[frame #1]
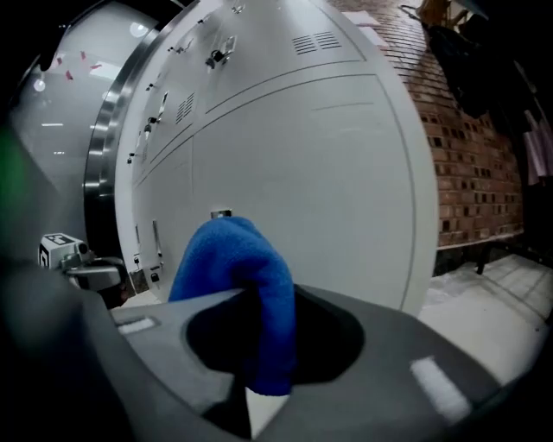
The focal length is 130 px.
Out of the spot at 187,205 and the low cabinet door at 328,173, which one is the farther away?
the spot at 187,205
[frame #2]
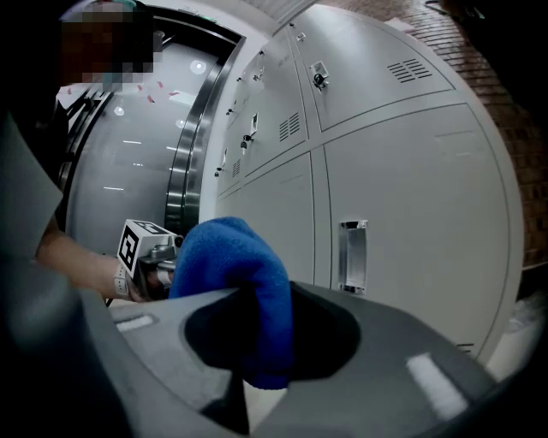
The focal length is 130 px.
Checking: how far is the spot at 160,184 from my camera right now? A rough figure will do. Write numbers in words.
twenty-three inches
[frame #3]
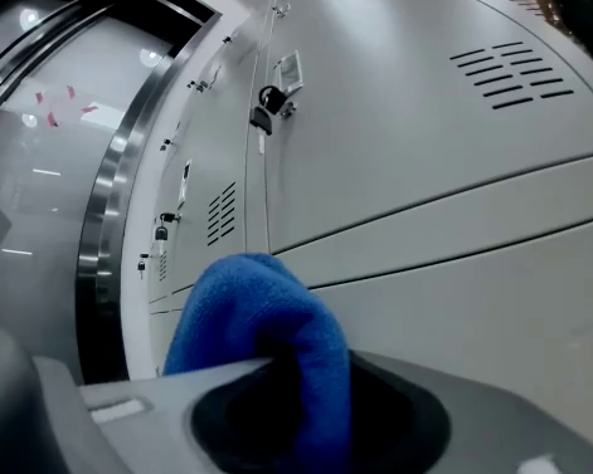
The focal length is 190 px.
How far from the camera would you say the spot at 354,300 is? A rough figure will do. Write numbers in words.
four inches
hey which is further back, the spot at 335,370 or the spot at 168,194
the spot at 168,194
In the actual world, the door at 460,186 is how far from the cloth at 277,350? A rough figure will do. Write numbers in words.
five inches
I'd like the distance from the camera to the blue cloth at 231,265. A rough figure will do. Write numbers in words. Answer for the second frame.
three inches
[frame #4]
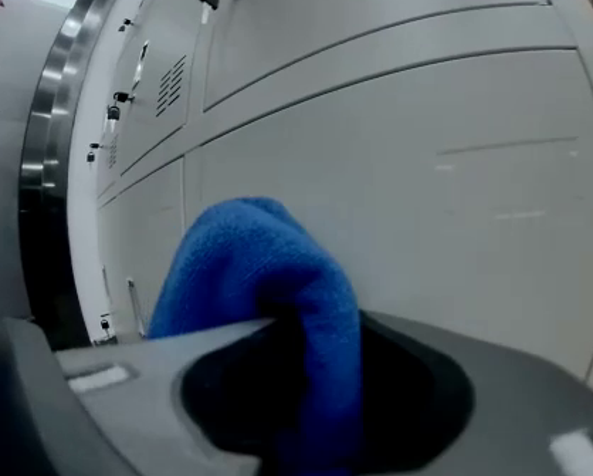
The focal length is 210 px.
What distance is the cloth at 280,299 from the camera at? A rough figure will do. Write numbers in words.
four inches
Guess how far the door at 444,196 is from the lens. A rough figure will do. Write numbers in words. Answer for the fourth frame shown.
three inches
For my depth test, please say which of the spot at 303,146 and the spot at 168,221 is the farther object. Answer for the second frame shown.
the spot at 168,221
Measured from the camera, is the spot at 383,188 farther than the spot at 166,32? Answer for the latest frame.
no
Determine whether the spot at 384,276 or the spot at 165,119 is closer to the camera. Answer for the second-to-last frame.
the spot at 384,276
